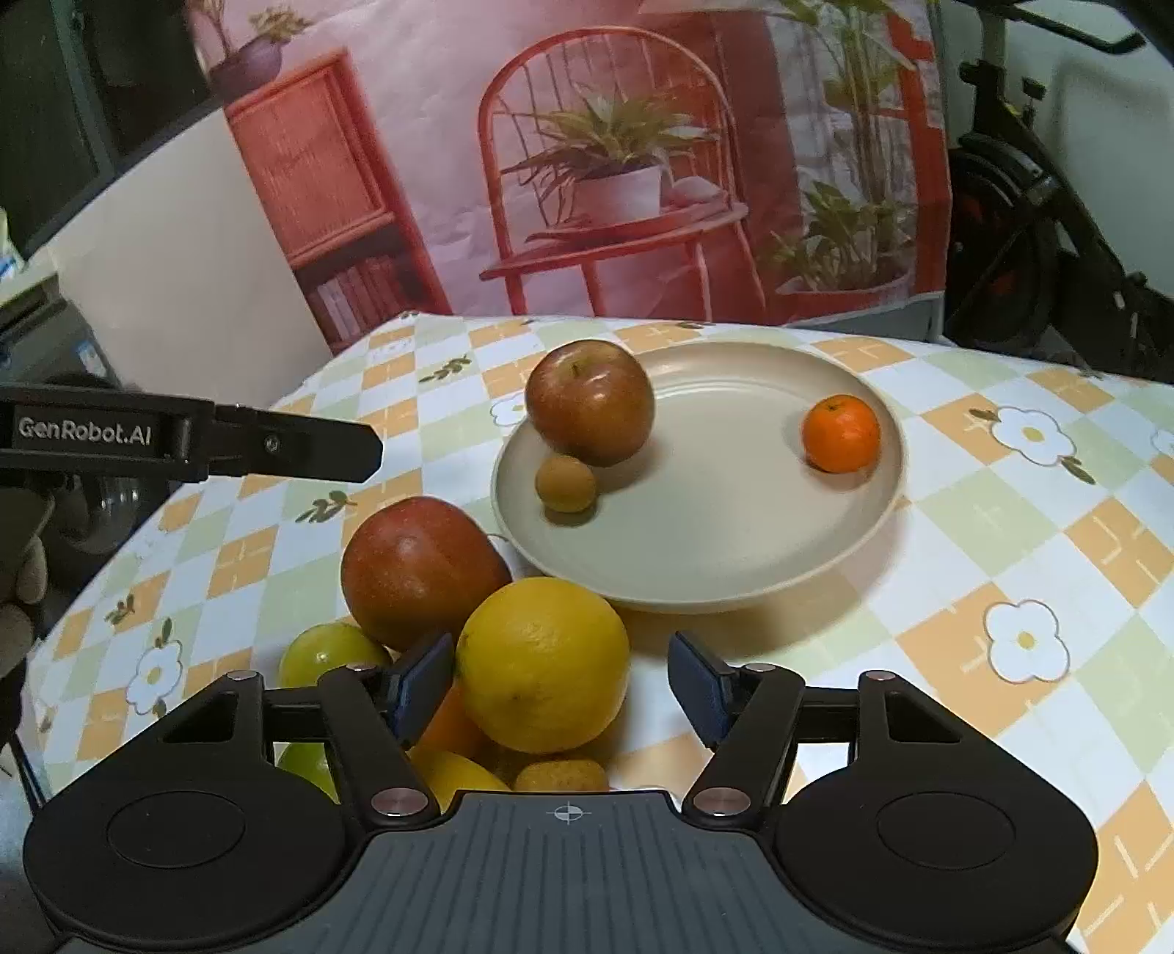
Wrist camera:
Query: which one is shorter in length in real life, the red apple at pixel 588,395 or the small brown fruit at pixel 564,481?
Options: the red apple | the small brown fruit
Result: the small brown fruit
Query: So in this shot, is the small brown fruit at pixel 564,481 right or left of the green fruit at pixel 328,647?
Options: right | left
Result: right
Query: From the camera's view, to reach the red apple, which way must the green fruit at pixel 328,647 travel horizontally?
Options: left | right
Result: right
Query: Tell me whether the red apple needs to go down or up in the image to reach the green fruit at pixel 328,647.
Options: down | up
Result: down
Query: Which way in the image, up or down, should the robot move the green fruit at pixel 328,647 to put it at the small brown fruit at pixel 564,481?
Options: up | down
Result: up
